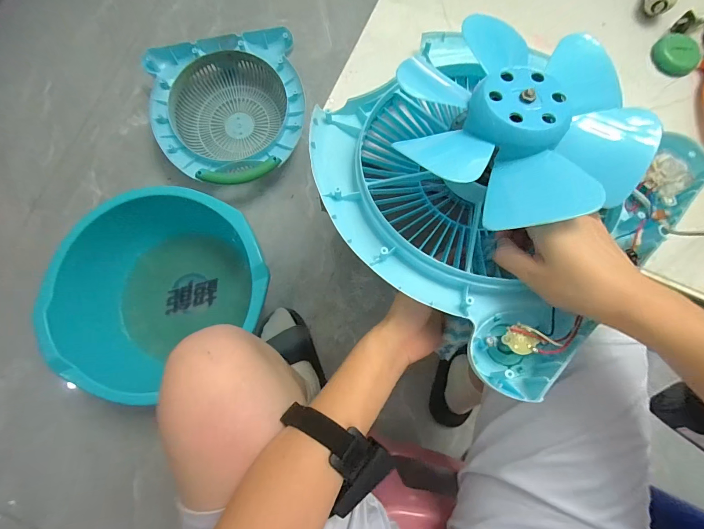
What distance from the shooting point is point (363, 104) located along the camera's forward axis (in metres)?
0.401

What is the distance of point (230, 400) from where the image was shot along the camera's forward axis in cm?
30.2

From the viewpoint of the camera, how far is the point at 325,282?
0.830 metres

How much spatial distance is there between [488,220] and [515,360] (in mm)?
138

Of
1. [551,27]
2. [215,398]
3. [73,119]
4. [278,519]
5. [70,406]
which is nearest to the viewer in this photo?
[278,519]

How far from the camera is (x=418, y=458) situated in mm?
610

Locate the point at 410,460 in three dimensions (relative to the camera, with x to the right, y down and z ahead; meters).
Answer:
(0.101, 0.339, 0.588)

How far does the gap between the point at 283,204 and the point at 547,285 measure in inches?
27.12

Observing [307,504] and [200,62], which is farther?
[200,62]

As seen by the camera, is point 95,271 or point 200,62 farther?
point 200,62

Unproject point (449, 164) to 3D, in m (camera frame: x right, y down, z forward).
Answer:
(0.081, -0.084, 0.284)

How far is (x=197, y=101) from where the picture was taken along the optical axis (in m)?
0.881

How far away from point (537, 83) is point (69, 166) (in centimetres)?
110.3

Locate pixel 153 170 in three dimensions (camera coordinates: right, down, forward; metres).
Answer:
(-0.551, -0.261, 0.943)

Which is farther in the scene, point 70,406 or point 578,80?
point 70,406

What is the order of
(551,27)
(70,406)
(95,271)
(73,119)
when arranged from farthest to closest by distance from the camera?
(73,119) → (70,406) → (95,271) → (551,27)

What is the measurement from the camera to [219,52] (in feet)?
2.811

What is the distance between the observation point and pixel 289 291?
832 mm

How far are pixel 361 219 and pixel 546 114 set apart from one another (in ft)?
0.611

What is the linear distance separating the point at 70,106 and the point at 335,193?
101.5 cm

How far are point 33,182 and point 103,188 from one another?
0.147 metres

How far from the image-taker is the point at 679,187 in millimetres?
360

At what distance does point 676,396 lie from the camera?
0.887ft
